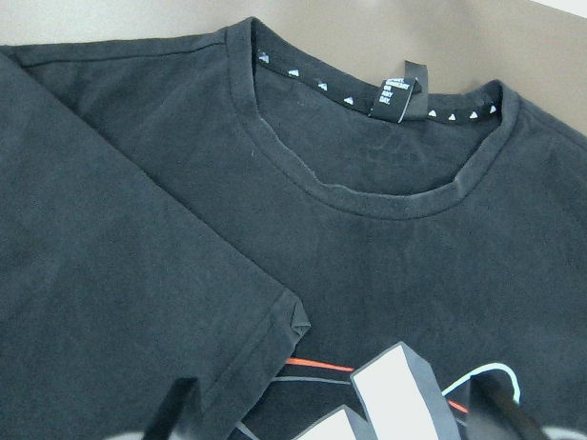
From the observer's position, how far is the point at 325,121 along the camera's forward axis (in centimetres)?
27.6

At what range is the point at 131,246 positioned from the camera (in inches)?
8.83

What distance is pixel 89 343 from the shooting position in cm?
20.9

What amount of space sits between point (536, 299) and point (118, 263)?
0.825ft

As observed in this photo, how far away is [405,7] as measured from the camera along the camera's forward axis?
320 mm

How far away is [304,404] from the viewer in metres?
0.228

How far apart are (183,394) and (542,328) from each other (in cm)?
24.4

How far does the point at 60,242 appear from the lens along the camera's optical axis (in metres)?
0.215

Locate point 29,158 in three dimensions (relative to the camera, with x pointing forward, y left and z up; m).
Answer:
(0.220, 0.131, 0.030)

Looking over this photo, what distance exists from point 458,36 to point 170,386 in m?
0.303

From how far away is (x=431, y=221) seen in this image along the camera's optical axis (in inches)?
10.83

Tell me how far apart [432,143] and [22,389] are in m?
0.264

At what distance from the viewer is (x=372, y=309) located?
25.2 centimetres

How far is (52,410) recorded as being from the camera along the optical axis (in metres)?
0.197

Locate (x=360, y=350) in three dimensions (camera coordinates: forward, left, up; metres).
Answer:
(0.244, -0.037, -0.072)

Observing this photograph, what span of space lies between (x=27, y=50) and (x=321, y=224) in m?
0.185

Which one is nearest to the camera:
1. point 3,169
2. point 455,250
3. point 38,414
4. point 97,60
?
point 38,414

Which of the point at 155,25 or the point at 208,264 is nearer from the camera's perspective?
the point at 208,264

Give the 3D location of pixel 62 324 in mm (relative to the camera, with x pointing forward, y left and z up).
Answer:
(207, 108, -49)

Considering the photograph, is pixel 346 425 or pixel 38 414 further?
pixel 346 425

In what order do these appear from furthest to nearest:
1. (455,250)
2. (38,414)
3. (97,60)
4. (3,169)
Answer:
(455,250) → (97,60) → (3,169) → (38,414)

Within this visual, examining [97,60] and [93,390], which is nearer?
[93,390]

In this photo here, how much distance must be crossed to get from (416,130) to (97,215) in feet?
0.654
